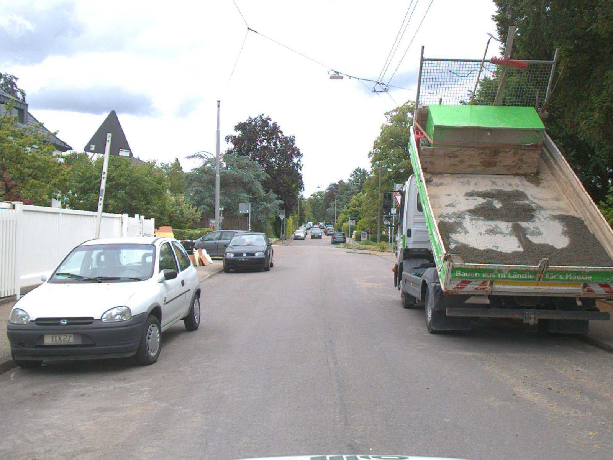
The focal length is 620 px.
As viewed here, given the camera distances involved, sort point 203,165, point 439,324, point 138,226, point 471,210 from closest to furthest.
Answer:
point 439,324 < point 471,210 < point 138,226 < point 203,165

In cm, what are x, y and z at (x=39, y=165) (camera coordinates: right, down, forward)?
(-964, -221, 2269)

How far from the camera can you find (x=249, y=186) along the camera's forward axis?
236ft

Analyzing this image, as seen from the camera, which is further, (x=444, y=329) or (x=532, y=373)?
(x=444, y=329)

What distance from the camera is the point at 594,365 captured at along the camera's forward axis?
23.5 feet

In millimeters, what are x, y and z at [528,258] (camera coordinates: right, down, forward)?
(3057, 379, 8426)

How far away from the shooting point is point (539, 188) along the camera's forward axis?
1015cm

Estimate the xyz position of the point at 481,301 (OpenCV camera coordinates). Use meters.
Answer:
(2.38, 0.92, 8.34)

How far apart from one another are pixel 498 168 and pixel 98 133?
690 centimetres

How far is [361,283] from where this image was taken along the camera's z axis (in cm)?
1788

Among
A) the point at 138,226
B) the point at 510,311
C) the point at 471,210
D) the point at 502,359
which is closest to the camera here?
the point at 502,359

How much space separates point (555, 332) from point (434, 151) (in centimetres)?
336

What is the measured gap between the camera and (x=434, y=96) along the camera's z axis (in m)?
10.8

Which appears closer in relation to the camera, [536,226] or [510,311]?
[510,311]

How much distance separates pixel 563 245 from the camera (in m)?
8.81

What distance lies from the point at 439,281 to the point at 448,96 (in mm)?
3528

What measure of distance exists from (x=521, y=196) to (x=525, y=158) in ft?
2.72

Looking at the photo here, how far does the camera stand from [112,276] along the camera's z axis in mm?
8745

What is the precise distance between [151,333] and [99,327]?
687 millimetres

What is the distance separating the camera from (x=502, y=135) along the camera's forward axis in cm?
1017

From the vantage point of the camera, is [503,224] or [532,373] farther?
[503,224]

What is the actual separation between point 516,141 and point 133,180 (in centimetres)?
1498

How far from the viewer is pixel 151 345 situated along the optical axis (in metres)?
7.16
